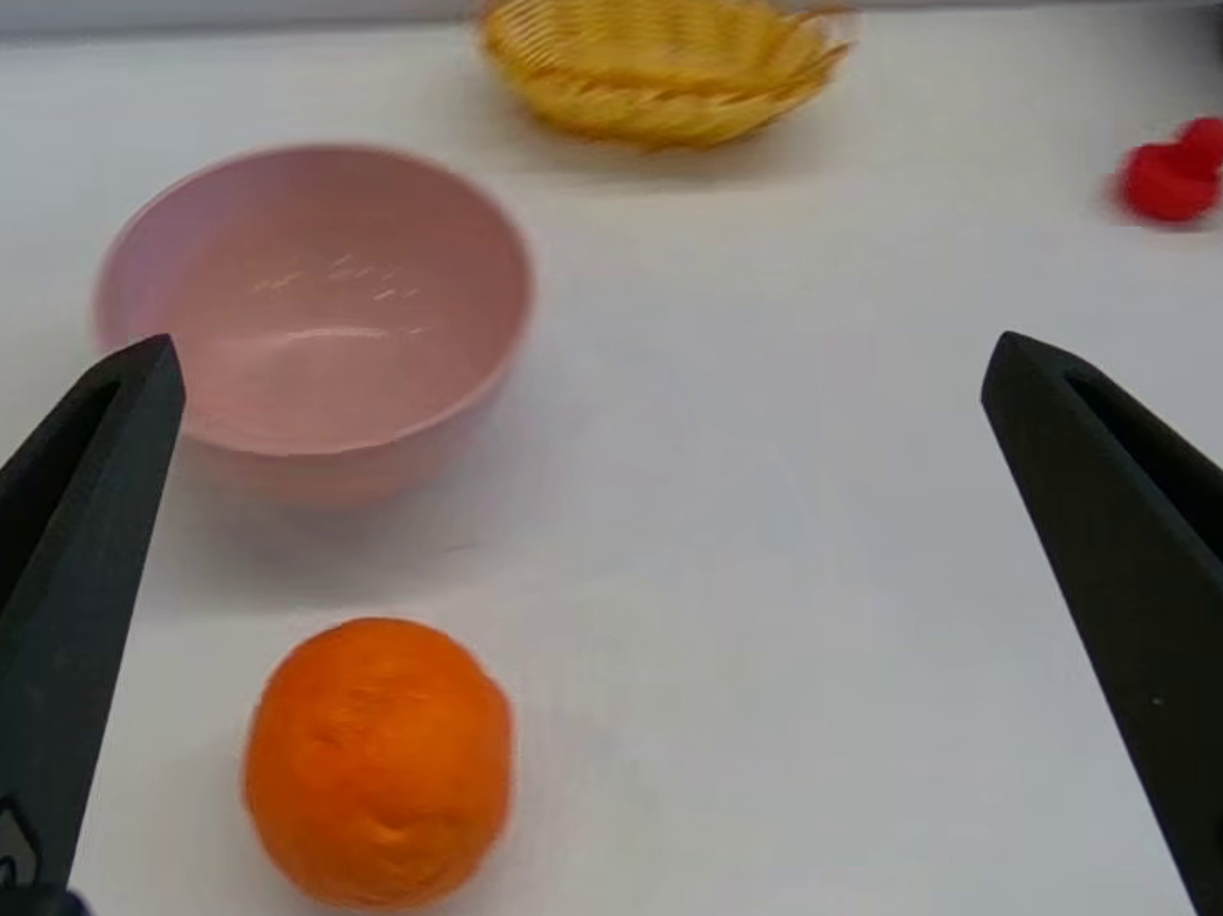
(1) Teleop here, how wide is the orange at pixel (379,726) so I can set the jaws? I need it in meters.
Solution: 0.069m.
